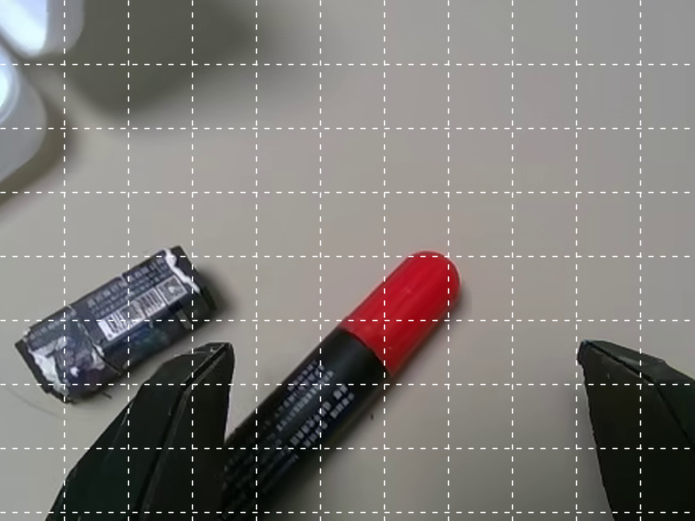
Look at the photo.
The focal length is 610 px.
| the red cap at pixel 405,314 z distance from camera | 14.3 cm |
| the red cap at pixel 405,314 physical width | 1.7 cm |
